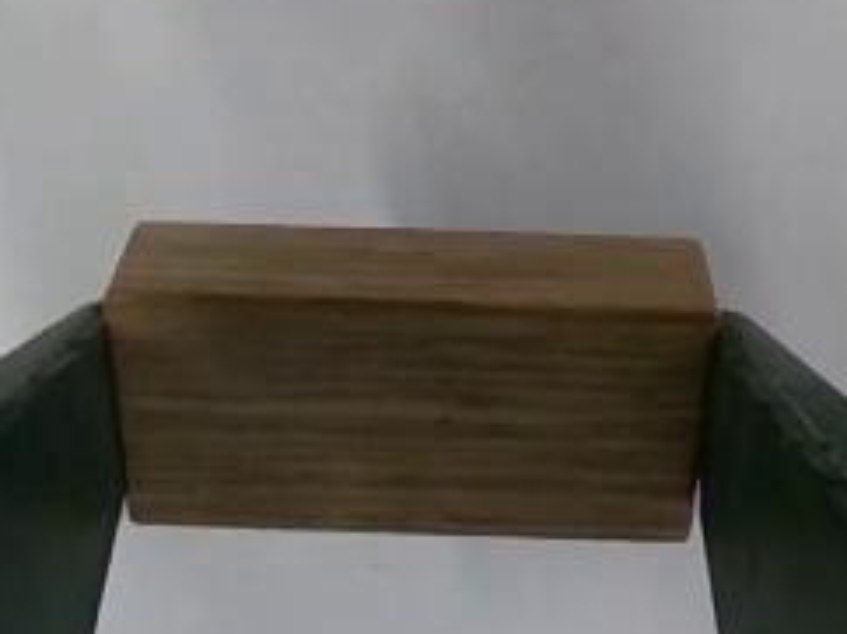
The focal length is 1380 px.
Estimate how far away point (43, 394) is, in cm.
11.6
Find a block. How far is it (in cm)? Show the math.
Location: (313, 380)
Opposite edges: (404, 531), (413, 234)
Apparent size = √((413 - 404)² + (531 - 234)²) = 297 px
True size ≈ 3.1 cm
Distance from the camera = focal length × true size / apparent size = 1380 × 3.1 / 297 = 14.4 cm
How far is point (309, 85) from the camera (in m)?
0.220
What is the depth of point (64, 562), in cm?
12.2
